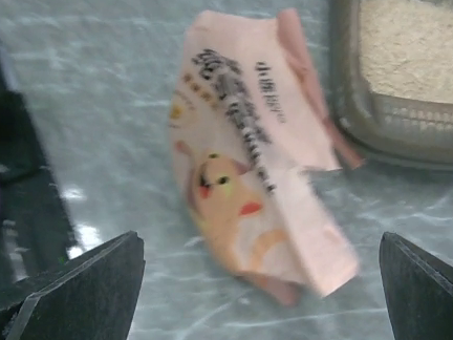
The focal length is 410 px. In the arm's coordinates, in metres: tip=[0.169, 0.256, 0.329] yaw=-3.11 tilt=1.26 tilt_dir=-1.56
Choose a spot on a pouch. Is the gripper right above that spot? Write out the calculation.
Pouch: pixel (252, 128)
Going straight down, the gripper lands at: (251, 317)
Error right in the picture ≈ -0.005 m
Error up in the picture ≈ 0.134 m
Picture right, in the arm's axes = (cos(yaw), sin(yaw)) = (cos(-3.11), sin(-3.11)) = (-1.000, -0.032)
Picture up, in the arm's axes = (-sin(yaw), cos(yaw)) = (0.032, -1.000)
Move = error right × picture right + error up × picture up = -0.005 × (-1.000, -0.032) + 0.134 × (0.032, -1.000) = (0.009, -0.134) m
Goal = tip + move = (0.169, 0.256) + (0.009, -0.134) = (0.178, 0.122) m
Length of the move = √(0.009² + (-0.134)²) = 0.134 m
Lined up (within 0.02 m)? 0.134 ≥ 0.02, so no
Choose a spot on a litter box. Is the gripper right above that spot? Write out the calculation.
Litter box: pixel (443, 105)
Going straight down, the gripper lands at: (251, 317)
Error right in the picture ≈ 0.219 m
Error up in the picture ≈ 0.236 m
Picture right, in the arm's axes = (cos(yaw), sin(yaw)) = (cos(-3.11), sin(-3.11)) = (-1.000, -0.032)
Picture up, in the arm's axes = (-sin(yaw), cos(yaw)) = (0.032, -1.000)
Move = error right × picture right + error up × picture up = 0.219 × (-1.000, -0.032) + 0.236 × (0.032, -1.000) = (-0.211, -0.243) m
Goal = tip + move = (0.169, 0.256) + (-0.211, -0.243) = (-0.042, 0.013) m
Length of the move = √((-0.211)² + (-0.243)²) = 0.322 m
Lined up (within 0.02 m)? 0.322 ≥ 0.02, so no
